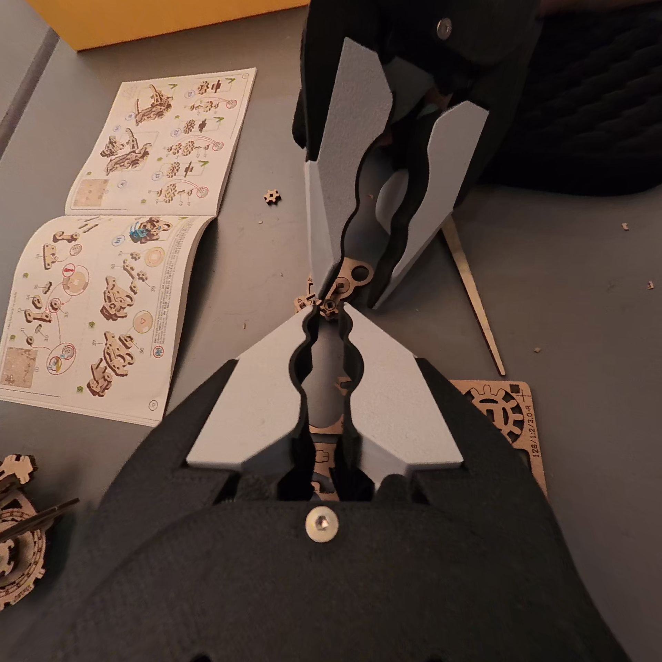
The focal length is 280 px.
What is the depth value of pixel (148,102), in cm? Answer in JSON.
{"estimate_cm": 25.9}
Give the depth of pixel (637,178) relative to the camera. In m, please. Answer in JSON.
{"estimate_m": 0.154}
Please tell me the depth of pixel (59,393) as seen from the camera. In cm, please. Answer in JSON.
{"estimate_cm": 18.6}
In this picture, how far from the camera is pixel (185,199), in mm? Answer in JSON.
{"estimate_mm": 216}
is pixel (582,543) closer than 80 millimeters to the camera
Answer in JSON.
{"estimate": false}
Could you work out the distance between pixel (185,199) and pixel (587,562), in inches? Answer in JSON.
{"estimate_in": 12.5}
